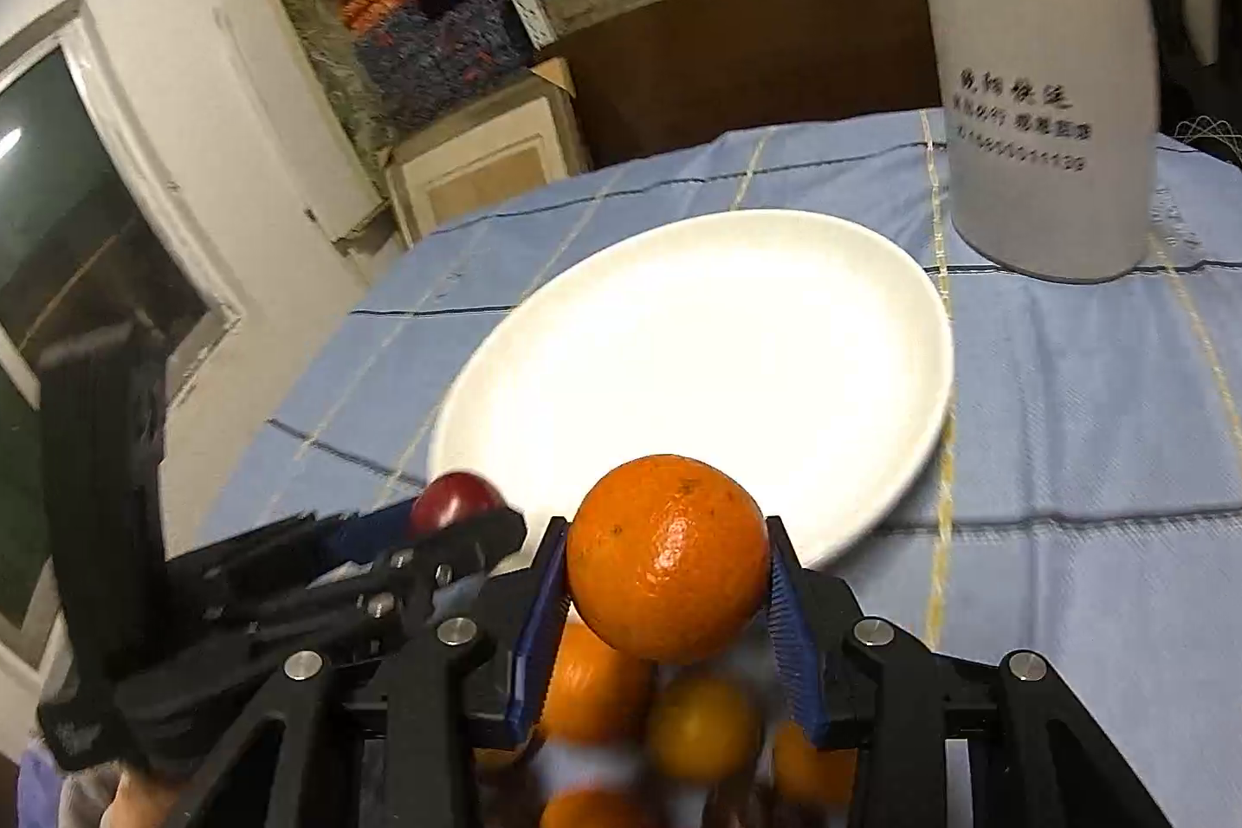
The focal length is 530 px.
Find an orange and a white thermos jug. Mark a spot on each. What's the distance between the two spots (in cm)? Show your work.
Orange: pixel (666, 539), depth ≈ 9.9 cm
White thermos jug: pixel (1046, 42), depth ≈ 15.5 cm
Offset in the image plane ≈ 25.5 cm
Depth offset = 15.5 − 9.9 = 5.6 cm
Total distance = √(offset in the image plane² + depth offset²) = √(25.5² + 5.6²) = 26.1 cm
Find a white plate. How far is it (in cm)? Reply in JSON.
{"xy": [777, 347], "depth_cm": 26.9}
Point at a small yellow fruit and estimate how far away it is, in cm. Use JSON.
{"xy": [705, 722], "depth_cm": 13.2}
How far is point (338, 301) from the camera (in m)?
1.246
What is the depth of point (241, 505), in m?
0.372
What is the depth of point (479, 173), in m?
1.182
